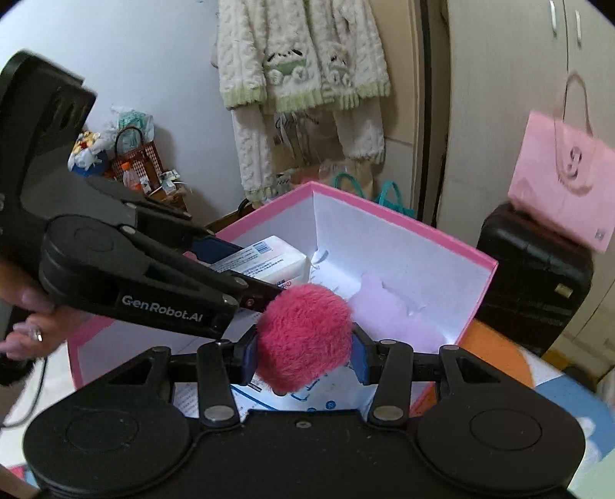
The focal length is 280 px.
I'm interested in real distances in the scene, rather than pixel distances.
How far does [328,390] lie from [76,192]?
22.1 cm

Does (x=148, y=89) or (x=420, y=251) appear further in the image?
(x=148, y=89)

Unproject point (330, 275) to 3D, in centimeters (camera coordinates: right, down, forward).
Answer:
(3.4, 1.0, 33.7)

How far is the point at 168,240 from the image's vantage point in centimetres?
17.6

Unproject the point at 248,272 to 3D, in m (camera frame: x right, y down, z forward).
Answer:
(-0.034, 0.003, 0.177)

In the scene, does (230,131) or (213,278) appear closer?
(213,278)

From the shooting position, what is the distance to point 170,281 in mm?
105

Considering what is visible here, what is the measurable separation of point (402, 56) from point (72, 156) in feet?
4.054

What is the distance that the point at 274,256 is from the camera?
0.610 ft

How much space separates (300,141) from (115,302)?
1.416m

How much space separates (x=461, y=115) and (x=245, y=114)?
2.136 feet

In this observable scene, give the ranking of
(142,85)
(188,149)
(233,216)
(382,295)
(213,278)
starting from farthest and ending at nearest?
1. (233,216)
2. (188,149)
3. (142,85)
4. (382,295)
5. (213,278)

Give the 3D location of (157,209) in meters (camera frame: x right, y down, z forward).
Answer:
(-0.097, -0.039, 0.172)

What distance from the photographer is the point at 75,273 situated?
0.240ft

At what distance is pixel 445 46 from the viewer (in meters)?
0.739

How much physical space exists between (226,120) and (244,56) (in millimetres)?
730

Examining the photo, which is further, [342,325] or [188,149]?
[188,149]

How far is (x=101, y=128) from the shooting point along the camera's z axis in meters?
0.890

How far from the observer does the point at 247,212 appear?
5.286 ft

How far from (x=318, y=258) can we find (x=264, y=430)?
305 millimetres

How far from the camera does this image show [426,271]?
23.9 cm

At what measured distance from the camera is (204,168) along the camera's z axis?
4.397 feet

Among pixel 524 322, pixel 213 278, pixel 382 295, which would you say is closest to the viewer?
pixel 213 278
